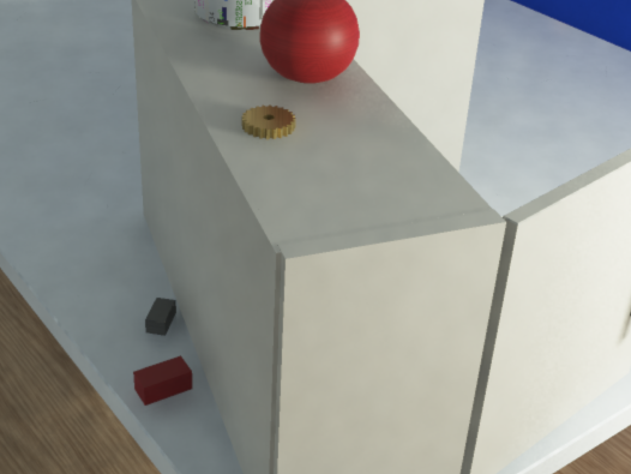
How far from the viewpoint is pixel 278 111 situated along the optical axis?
2.510 ft

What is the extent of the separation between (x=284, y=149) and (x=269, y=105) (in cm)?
7.4

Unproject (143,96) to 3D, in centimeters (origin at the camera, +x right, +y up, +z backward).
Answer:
(-17.9, 14.6, -101.5)

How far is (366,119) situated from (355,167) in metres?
0.077

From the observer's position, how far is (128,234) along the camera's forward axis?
1105 mm

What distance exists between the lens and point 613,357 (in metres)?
0.900

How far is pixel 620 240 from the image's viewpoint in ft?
2.599

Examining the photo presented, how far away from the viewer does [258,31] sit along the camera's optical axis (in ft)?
3.006

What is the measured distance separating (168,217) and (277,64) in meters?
0.248

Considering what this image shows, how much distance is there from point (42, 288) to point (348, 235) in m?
0.487

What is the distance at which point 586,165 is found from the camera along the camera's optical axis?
128.7 cm

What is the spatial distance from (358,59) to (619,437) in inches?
38.28

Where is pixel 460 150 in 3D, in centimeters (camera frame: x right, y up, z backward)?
(18.0, 10.8, -122.6)

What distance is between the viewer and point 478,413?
0.762m

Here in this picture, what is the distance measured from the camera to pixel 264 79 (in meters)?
0.830

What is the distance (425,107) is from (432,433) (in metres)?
0.520

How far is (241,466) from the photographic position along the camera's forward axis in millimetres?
824

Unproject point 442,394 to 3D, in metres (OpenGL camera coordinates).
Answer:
(0.094, -0.117, -0.737)
